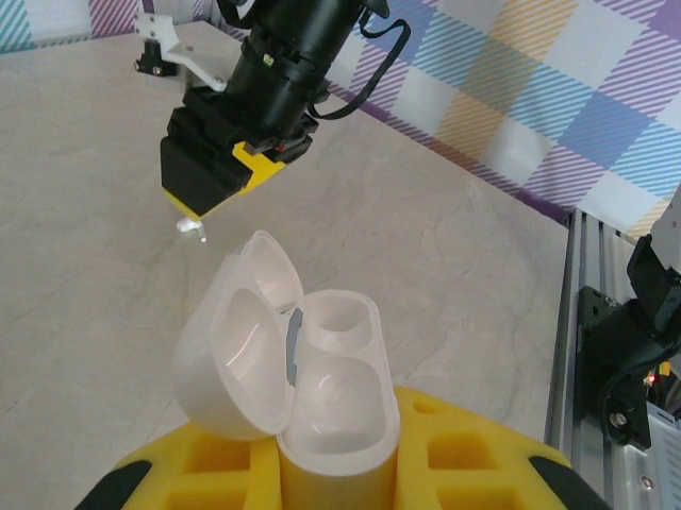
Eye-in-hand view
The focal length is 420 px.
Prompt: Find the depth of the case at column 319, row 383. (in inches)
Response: 3.1in

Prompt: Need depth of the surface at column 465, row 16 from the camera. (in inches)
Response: 24.3in

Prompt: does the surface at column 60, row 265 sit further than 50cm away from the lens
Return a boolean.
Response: false

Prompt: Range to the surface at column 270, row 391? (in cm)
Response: 7.0cm

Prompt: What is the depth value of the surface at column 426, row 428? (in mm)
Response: 69mm

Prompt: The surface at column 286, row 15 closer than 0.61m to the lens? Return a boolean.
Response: true

